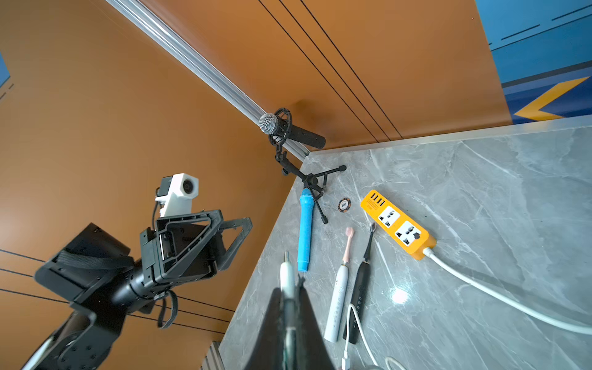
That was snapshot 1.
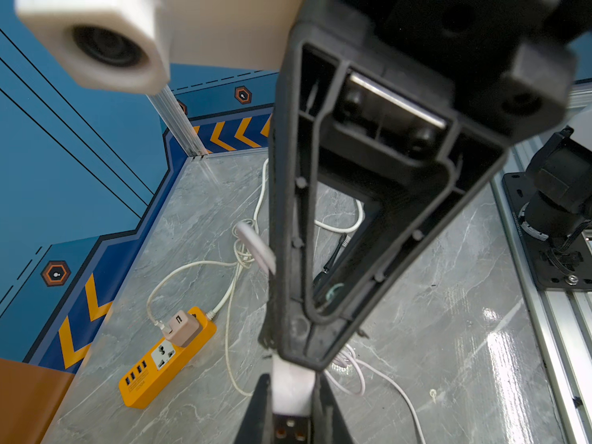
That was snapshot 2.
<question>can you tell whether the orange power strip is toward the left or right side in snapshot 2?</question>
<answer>left</answer>
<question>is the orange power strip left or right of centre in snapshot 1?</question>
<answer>right</answer>
